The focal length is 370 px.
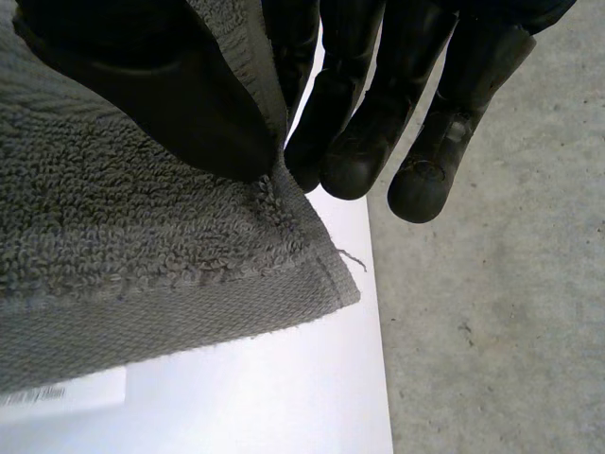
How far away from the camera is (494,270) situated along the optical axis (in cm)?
44.9

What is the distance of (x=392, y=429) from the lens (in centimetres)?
48.3

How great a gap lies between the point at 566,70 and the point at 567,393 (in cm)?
36.9

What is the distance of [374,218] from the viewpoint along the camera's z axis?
0.53 m

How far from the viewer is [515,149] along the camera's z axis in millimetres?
452

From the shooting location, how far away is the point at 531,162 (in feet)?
1.45

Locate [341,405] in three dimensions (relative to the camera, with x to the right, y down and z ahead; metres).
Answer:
(0.042, 0.181, 0.370)

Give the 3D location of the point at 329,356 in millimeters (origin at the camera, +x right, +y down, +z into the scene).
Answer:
(30, 129, 364)

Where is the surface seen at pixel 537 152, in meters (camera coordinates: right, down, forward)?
(0.284, -0.085, 0.440)

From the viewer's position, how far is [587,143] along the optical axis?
1.372 feet

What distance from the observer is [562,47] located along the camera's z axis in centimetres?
44.0

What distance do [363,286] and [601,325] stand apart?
0.26 m

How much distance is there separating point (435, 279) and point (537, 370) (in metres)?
0.15

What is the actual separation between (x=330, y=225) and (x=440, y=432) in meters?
0.29

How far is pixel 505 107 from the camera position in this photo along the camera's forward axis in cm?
46.2

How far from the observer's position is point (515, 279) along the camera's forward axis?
0.44m

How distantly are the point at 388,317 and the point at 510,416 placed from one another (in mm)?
175

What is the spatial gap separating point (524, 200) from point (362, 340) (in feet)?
0.84
